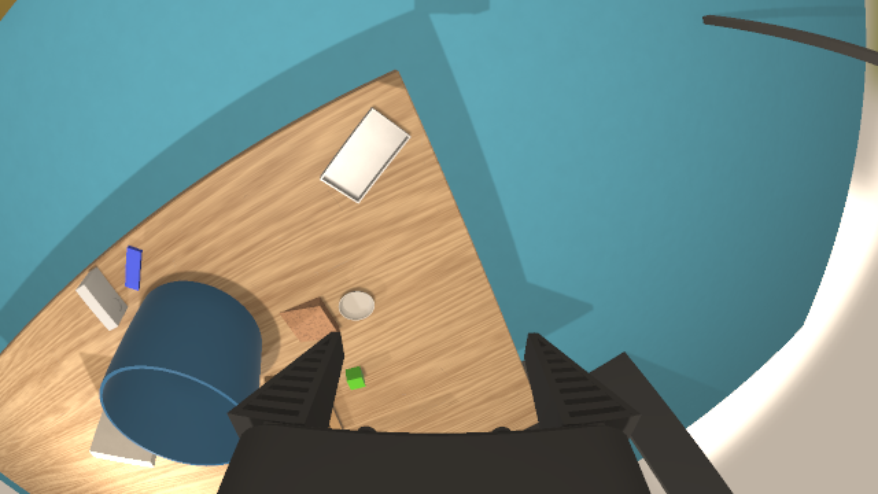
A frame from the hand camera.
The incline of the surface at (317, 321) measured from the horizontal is 18 degrees.
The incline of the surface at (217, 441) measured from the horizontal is 89 degrees.
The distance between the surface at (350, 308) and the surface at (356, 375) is 12.8 cm.
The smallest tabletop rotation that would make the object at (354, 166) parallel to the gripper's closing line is 50 degrees.
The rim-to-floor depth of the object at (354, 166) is 1.0 cm.
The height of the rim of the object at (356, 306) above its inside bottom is 0.8 cm.
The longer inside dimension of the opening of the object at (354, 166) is 9.7 cm.
